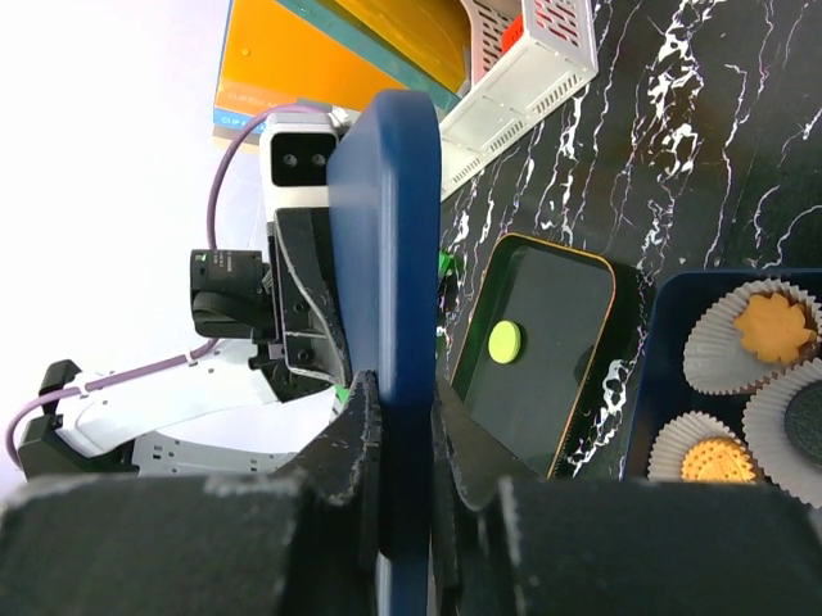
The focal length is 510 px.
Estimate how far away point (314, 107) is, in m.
0.582
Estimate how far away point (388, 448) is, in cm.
11.5
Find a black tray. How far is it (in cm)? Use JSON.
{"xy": [555, 289], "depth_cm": 48.3}
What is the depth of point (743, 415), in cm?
31.0
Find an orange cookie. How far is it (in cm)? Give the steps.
Position in the image: (775, 330)
Edge pixels: (756, 356), (792, 304)
Span in the image = √((792 − 756)² + (356 − 304)²) = 63 px
Physical span ≈ 3.6 cm
Distance = focal length × physical span / span in the image = 510 × 3.6 / 63 = 29.1 cm
